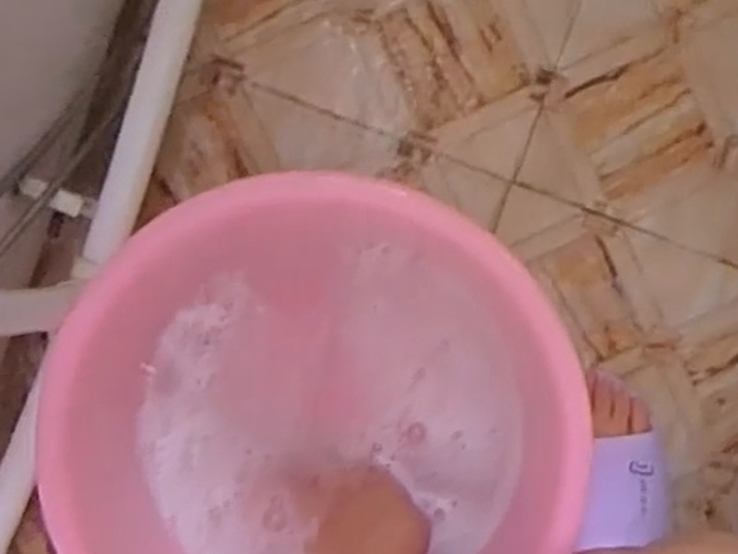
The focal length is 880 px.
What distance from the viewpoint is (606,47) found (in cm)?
63.8

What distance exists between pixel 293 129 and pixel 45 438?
0.267m

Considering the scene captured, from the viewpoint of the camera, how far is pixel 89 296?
0.550 metres

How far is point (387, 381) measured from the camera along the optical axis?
628 mm

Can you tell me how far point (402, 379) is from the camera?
24.67 inches

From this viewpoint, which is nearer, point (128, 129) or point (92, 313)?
point (92, 313)

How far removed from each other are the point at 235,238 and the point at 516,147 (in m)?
0.212

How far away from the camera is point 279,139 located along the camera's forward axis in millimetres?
659

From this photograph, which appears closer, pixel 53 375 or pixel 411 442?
pixel 53 375

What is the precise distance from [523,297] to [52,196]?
30.5 centimetres

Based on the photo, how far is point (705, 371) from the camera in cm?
63.1

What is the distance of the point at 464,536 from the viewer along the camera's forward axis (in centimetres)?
62.6

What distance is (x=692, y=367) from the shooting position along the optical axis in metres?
0.632

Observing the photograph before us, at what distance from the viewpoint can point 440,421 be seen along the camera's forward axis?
0.626 m

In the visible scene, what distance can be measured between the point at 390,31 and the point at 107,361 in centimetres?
30.3

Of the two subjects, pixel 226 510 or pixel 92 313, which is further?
pixel 226 510

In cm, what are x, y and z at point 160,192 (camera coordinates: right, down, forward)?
(-14.6, -5.9, 64.9)

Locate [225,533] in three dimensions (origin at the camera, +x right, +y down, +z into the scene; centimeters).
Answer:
(-10.1, 18.3, 63.5)

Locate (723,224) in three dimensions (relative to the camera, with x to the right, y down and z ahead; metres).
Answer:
(0.262, -0.040, 0.627)

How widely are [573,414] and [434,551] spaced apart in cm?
17.3

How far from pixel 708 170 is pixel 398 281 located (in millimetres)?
244
